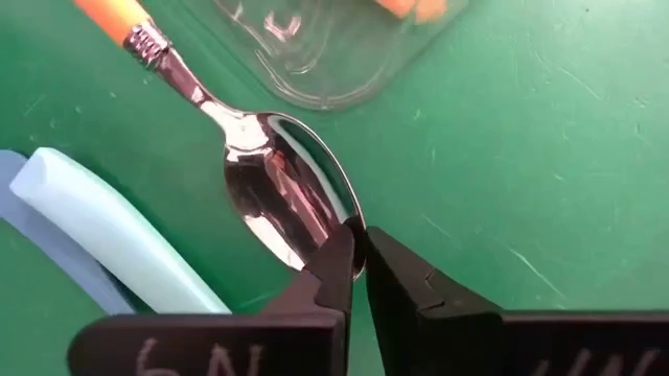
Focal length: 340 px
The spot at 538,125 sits 12.2 centimetres from the camera.
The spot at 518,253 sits 11.7 centimetres from the camera.
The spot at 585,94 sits 12.3 centimetres from the camera.
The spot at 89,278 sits 11.2 centimetres from the camera.
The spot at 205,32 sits 12.5 centimetres from the camera.
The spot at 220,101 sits 12.1 centimetres from the camera.
